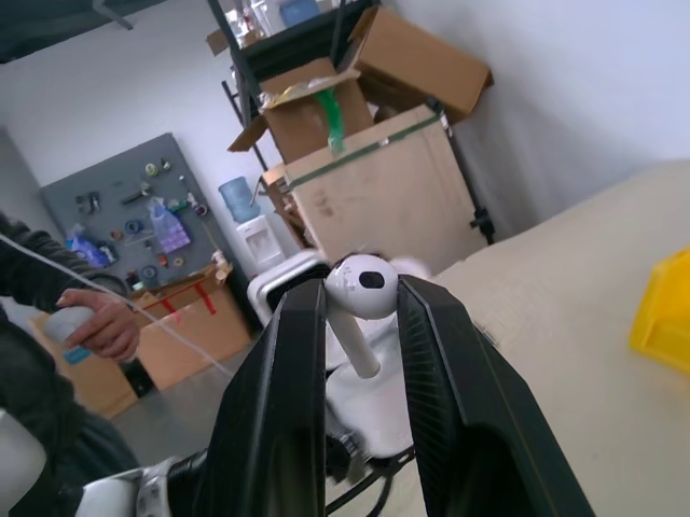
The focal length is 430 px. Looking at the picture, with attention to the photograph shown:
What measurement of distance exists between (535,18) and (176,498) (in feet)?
3.202

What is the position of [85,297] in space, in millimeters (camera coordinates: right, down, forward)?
(-290, 45, 484)

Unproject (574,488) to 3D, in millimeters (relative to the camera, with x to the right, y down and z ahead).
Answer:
(30, 30, 54)

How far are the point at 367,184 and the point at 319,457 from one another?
95.7 centimetres

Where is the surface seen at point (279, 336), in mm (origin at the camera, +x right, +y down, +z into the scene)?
(-10, 13, 72)

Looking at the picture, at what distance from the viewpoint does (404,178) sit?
1.006 metres

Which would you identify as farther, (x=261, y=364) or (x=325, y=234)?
(x=325, y=234)

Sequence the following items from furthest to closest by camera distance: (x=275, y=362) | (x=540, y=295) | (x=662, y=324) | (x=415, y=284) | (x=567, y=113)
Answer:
(x=567, y=113), (x=540, y=295), (x=662, y=324), (x=415, y=284), (x=275, y=362)

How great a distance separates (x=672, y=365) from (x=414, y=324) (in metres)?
0.340

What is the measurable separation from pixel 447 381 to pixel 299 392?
0.073 ft

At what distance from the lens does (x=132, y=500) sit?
0.923ft

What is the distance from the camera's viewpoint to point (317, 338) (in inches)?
2.81

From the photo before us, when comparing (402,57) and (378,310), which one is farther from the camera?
(402,57)

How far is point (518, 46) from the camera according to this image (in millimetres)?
903

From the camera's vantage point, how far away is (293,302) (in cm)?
8.2

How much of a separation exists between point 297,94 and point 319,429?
0.998 metres

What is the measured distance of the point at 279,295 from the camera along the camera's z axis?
21.0cm

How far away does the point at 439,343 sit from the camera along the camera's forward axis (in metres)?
0.070

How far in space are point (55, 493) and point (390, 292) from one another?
309mm

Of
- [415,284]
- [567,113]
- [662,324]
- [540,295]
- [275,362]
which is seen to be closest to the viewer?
[275,362]

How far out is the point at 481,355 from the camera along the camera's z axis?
0.067m

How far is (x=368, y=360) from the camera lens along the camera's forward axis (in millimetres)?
132

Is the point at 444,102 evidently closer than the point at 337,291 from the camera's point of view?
No
